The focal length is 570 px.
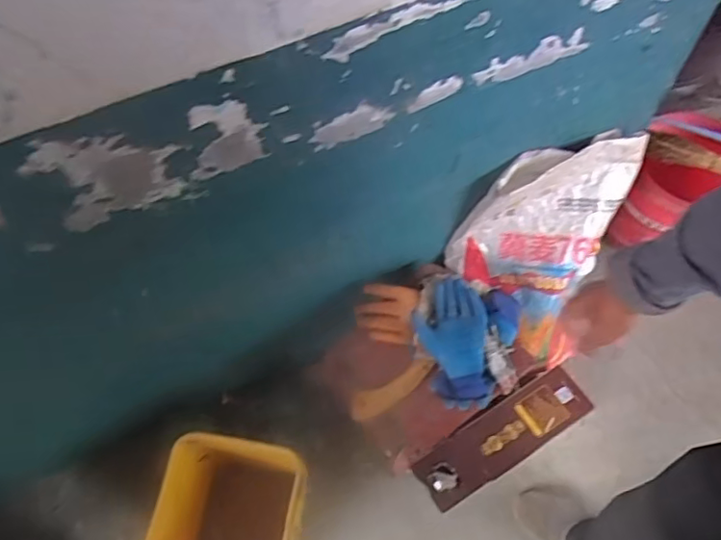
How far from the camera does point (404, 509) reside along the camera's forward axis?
3.864 ft

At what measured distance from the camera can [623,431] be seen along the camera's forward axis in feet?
4.318

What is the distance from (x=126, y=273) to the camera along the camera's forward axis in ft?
2.539

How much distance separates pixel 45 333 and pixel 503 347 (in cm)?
72.2

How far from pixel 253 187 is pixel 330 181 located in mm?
114

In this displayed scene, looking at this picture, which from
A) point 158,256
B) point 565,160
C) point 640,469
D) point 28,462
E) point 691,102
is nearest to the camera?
point 158,256

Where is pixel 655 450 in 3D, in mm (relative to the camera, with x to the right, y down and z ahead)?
(666, 408, 1310)

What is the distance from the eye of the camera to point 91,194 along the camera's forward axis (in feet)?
2.092

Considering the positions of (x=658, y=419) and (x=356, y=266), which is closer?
(x=356, y=266)

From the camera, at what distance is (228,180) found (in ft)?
2.339

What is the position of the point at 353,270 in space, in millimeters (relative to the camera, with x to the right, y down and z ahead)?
(-13, 0, 1023)

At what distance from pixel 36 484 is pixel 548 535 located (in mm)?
1052

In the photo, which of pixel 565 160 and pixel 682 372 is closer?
pixel 565 160

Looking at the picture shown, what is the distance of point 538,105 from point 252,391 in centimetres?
79.7

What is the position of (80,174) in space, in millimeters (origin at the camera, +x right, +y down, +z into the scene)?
(-301, -102, 611)

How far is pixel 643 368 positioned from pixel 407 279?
0.646 m

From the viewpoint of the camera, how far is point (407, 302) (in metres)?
1.020

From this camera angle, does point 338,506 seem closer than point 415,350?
No

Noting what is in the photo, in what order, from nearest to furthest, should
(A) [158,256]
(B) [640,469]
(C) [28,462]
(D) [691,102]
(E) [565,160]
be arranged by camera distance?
(A) [158,256] < (E) [565,160] < (C) [28,462] < (B) [640,469] < (D) [691,102]

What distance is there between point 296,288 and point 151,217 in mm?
341

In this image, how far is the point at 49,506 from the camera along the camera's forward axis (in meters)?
1.183

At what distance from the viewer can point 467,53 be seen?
719 mm

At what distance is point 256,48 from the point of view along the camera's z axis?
58.2 centimetres
